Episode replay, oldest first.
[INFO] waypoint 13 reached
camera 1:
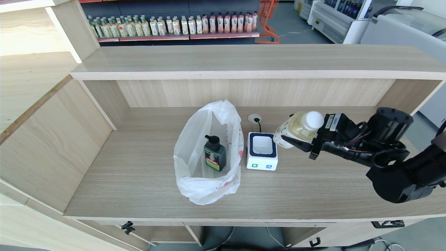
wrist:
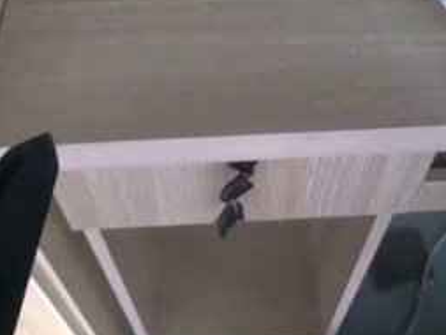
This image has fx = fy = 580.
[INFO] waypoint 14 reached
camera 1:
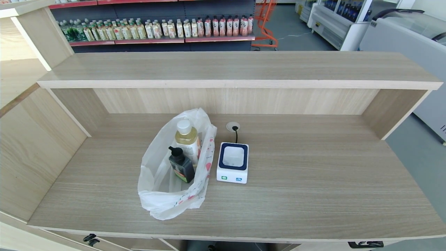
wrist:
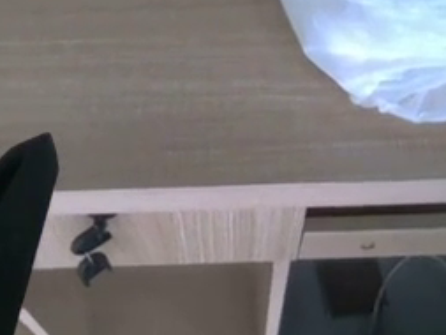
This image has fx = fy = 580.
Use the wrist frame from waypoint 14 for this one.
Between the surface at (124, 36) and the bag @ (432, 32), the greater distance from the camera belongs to the surface at (124, 36).
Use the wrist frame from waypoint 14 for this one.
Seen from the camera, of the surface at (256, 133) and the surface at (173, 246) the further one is the surface at (173, 246).
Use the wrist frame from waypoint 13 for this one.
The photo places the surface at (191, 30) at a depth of 42.8 cm.
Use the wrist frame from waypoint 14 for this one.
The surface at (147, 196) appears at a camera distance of 36.3 cm.
